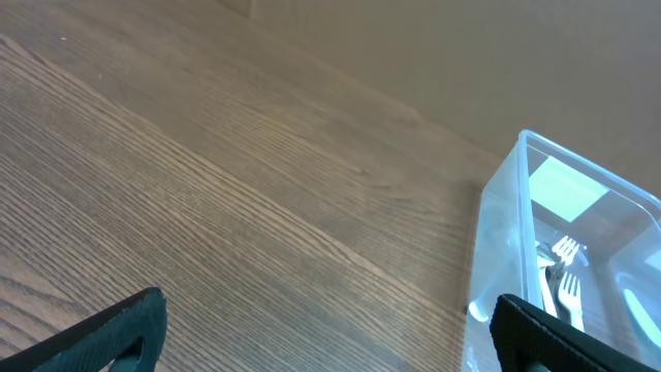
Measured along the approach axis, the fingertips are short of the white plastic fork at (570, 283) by 23 centimetres.
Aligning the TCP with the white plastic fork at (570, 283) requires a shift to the right.
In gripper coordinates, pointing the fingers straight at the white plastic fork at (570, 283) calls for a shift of 28 centimetres right and 20 centimetres down.
